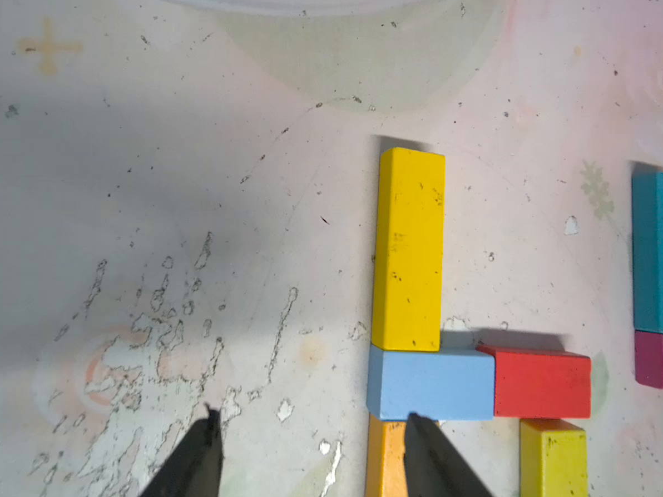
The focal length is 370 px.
Distance, please: fingertips to the light blue block located at column 440, row 385. In centimeters, please. 10 centimetres.
Distance, please: fingertips to the yellow block located at column 406, row 313. In centimeters, please. 9 centimetres.
Distance, please: fingertips to the red block located at column 540, row 380. In centimeters, please. 15 centimetres.
